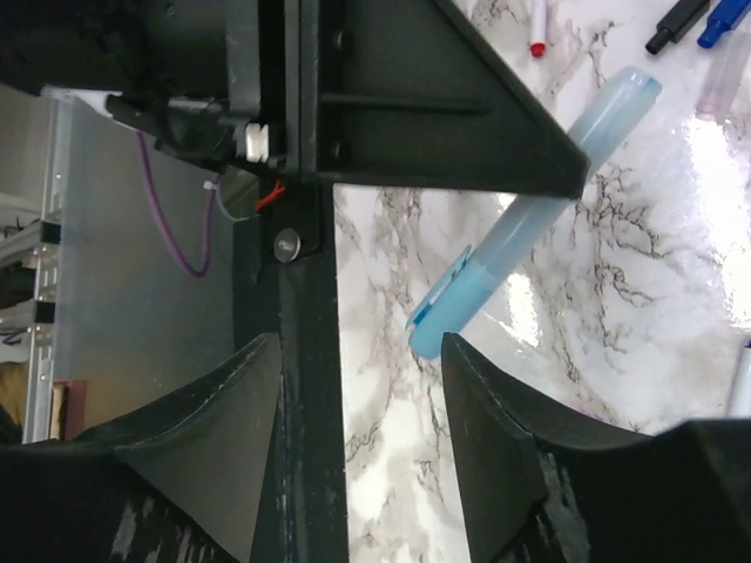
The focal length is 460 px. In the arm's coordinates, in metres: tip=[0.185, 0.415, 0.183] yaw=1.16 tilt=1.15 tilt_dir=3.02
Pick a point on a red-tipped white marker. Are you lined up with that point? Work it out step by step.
Red-tipped white marker: pixel (538, 29)
Going straight down, the gripper lands at: (409, 348)
Offset right in the image ≈ 0.036 m
Offset up in the image ≈ 0.211 m
Image right, in the arm's axes = (cos(yaw), sin(yaw)) = (cos(1.16), sin(1.16)) = (0.399, 0.917)
Image up, in the arm's axes = (-sin(yaw), cos(yaw)) = (-0.917, 0.399)
Move = offset right × image right + offset up × image up = 0.036 × (0.399, 0.917) + 0.211 × (-0.917, 0.399) = (-0.179, 0.117) m
Target = tip + move = (0.185, 0.415) + (-0.179, 0.117) = (0.006, 0.532) m
Length of the move = √((-0.179)² + 0.117²) = 0.214 m
Lined up (within 0.02 m)? 0.214 ≥ 0.02, so no
